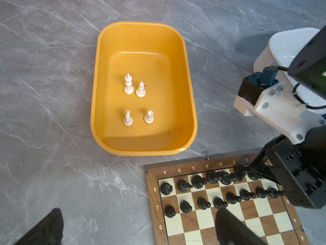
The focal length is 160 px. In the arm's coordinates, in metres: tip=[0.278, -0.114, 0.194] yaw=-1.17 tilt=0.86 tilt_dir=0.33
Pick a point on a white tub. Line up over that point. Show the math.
White tub: pixel (272, 44)
Where the gripper would land: (129, 204)
Error right in the image: about 0.301 m
Error up in the image: about 0.291 m
Image right, in the arm's axes = (cos(yaw), sin(yaw)) = (cos(-1.17), sin(-1.17)) = (0.390, -0.921)
Image up, in the arm's axes = (-sin(yaw), cos(yaw)) = (0.921, 0.390)
Move = error right * image right + error up * image up = 0.301 * (0.390, -0.921) + 0.291 * (0.921, 0.390) = (0.385, -0.164) m
Target = tip + move = (0.278, -0.114) + (0.385, -0.164) = (0.663, -0.278) m
Length of the move = sqrt(0.385^2 + (-0.164)^2) = 0.418 m
Lined up to begin with (within 0.02 m)? 0.418 >= 0.02, so no
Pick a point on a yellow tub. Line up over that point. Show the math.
Yellow tub: pixel (95, 86)
Where the gripper would land: (129, 204)
Error right in the image: about -0.059 m
Error up in the image: about 0.165 m
Image right, in the arm's axes = (cos(yaw), sin(yaw)) = (cos(-1.17), sin(-1.17)) = (0.390, -0.921)
Image up, in the arm's axes = (-sin(yaw), cos(yaw)) = (0.921, 0.390)
Move = error right * image right + error up * image up = -0.059 * (0.390, -0.921) + 0.165 * (0.921, 0.390) = (0.129, 0.119) m
Target = tip + move = (0.278, -0.114) + (0.129, 0.119) = (0.407, 0.005) m
Length of the move = sqrt(0.129^2 + 0.119^2) = 0.176 m
Lined up to begin with (within 0.02 m)? 0.176 >= 0.02, so no
